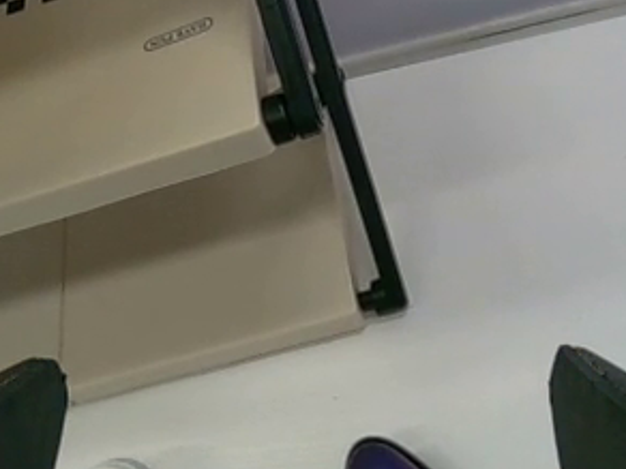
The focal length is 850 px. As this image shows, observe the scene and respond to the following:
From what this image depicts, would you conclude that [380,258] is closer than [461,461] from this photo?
No

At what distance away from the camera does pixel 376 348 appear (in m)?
0.588

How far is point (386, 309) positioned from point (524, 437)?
0.127 metres

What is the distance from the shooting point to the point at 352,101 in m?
0.715

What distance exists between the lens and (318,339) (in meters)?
0.596

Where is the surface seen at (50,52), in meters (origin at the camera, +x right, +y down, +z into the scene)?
(-0.151, -0.105, 0.496)

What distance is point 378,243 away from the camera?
57.7 centimetres

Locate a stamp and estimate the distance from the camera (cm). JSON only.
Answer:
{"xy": [185, 33], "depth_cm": 46.8}

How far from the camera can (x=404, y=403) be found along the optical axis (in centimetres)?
56.0

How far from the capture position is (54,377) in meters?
0.146

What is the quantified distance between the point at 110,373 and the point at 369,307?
0.635 feet

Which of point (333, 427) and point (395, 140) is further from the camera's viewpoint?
point (395, 140)

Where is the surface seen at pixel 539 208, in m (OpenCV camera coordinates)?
(0.163, -0.018, 0.607)

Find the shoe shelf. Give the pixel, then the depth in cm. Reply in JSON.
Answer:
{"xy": [73, 108], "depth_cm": 46.2}

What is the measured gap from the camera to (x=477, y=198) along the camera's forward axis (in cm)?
62.8

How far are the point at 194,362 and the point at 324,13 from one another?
0.311m

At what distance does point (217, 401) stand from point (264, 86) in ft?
0.847

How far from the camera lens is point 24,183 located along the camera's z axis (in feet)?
1.443

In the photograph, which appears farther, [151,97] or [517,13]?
[517,13]
